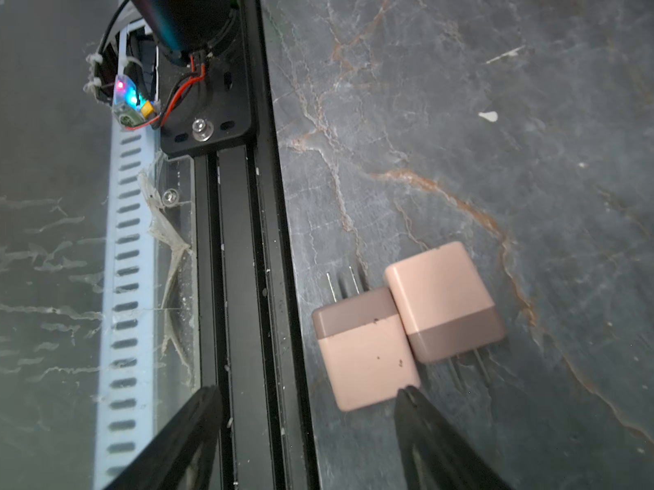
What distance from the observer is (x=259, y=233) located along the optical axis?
0.180m

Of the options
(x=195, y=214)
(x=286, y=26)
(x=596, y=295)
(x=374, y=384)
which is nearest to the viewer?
(x=374, y=384)

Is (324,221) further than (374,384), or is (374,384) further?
(324,221)

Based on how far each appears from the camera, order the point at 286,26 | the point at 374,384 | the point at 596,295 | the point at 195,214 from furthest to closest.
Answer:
the point at 286,26
the point at 195,214
the point at 596,295
the point at 374,384

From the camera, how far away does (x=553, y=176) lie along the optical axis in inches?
6.55

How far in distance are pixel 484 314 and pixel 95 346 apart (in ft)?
0.742

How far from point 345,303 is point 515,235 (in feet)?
0.341

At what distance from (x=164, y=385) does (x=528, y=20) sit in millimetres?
319

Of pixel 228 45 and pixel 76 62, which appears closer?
pixel 228 45

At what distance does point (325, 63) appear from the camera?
202 mm

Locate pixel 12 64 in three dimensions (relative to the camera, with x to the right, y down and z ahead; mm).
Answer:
(-304, -163, 240)

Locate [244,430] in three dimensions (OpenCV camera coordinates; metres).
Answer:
(-0.047, 0.097, 0.151)

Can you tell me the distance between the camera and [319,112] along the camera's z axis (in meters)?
0.193

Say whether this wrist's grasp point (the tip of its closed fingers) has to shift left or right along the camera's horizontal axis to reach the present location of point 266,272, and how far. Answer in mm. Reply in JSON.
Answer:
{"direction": "left", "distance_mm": 33}

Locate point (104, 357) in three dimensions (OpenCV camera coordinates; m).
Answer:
(-0.143, 0.067, 0.165)

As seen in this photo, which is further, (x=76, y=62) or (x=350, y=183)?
(x=76, y=62)

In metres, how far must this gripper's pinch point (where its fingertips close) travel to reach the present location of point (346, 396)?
0.040

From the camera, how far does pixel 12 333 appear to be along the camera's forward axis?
0.175 metres

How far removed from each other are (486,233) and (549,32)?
0.446ft

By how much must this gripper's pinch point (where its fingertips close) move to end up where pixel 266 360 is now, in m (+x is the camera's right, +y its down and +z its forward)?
(-0.030, 0.013, 0.064)

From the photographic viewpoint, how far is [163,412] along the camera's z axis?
0.506 ft

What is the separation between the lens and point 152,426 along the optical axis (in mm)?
153

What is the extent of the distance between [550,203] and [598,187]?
0.084ft

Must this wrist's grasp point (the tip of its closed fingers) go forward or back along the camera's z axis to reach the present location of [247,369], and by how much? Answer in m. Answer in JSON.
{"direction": "forward", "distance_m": 0.062}

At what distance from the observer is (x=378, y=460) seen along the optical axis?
143mm

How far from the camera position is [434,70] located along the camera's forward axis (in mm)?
191

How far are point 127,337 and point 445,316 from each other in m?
0.187
